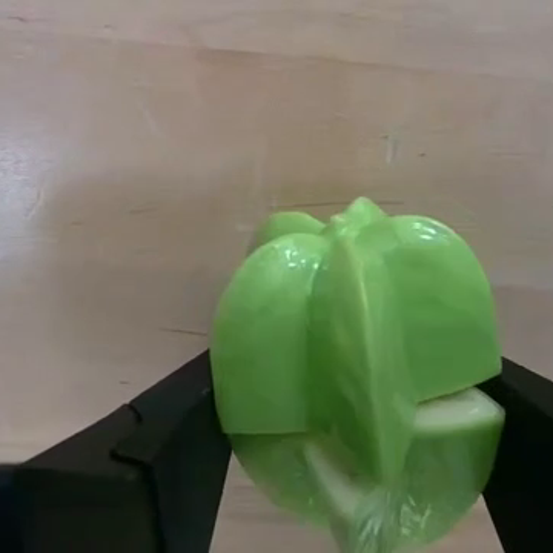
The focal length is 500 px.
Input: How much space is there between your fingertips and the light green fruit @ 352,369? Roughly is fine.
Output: 0.03 m
